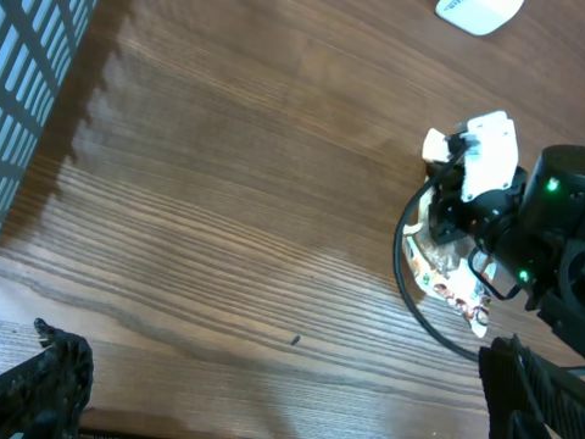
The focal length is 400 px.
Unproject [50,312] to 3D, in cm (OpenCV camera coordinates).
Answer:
(-22.5, 8.7, 36.2)

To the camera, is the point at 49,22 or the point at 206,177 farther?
the point at 206,177

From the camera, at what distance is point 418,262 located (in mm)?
487

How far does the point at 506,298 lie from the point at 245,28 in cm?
43.7

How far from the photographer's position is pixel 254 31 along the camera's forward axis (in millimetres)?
424

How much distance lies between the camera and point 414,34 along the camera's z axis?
0.494 meters

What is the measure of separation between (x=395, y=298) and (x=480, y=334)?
0.426 feet

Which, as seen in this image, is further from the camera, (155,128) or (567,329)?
(155,128)

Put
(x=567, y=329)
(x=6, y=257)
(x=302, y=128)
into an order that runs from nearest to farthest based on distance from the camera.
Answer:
1. (x=567, y=329)
2. (x=6, y=257)
3. (x=302, y=128)

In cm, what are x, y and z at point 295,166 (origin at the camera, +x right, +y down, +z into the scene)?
(0.3, -5.9, 44.2)

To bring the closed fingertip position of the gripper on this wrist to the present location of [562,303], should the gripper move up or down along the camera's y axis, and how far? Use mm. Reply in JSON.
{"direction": "down", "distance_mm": 29}

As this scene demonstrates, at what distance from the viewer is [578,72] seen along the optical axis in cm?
59.4

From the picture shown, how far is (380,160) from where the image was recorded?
47.9cm

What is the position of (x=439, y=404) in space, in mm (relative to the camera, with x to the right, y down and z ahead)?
(192, 241, 514)

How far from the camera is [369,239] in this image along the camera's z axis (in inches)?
18.70

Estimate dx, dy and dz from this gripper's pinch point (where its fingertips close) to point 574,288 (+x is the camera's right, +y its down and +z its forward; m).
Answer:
(0.220, 0.019, 0.210)

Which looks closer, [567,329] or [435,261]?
[567,329]

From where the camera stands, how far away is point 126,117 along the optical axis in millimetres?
382

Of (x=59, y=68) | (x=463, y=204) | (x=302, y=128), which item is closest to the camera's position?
(x=59, y=68)

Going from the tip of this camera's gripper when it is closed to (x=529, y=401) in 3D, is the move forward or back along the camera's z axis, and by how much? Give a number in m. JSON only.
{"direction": "back", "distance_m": 0.018}

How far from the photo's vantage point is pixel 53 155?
36.1cm

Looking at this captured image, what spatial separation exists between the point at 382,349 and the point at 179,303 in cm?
25.0

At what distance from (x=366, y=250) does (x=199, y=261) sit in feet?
0.642

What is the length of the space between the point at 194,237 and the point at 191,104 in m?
0.136

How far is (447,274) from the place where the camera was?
0.478 m

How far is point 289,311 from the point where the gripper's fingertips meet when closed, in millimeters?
354

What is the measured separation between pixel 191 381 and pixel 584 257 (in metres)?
0.369
